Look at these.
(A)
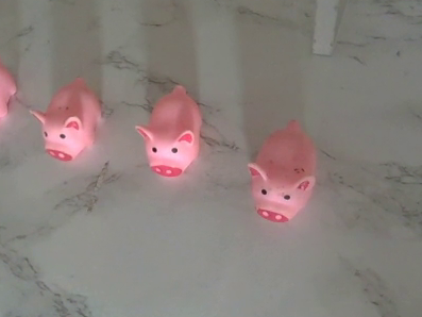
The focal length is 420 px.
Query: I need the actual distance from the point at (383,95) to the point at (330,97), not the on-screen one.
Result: 3cm
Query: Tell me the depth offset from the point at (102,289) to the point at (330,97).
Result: 4cm
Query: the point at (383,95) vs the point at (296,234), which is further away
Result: the point at (383,95)
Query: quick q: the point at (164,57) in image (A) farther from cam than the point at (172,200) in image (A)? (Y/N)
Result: Y
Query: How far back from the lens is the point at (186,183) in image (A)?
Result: 24cm
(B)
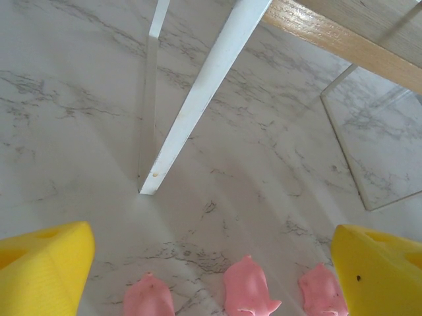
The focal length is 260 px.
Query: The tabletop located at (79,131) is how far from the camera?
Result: 20cm
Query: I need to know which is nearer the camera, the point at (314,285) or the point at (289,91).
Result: the point at (314,285)
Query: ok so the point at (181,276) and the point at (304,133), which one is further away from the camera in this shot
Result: the point at (304,133)
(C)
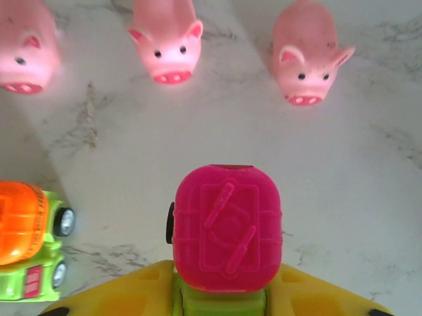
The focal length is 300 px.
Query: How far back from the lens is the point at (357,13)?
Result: 16cm
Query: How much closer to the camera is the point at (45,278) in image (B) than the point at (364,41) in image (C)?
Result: 9cm
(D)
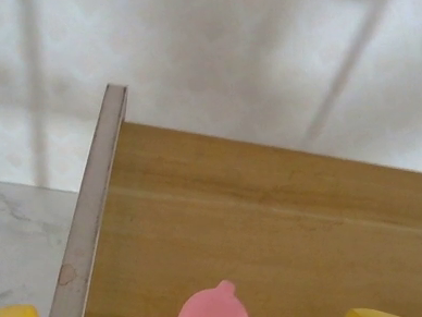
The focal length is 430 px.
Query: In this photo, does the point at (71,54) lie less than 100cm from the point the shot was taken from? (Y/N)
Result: Y
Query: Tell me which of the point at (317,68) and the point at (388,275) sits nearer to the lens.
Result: the point at (388,275)
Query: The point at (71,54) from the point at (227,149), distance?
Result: 28cm
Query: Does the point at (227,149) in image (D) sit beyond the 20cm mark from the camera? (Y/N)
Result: Y
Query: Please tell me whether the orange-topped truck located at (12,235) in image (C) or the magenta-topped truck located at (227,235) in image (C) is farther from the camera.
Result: the orange-topped truck
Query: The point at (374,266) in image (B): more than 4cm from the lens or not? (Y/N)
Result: Y
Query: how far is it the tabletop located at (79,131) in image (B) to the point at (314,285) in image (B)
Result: 23cm
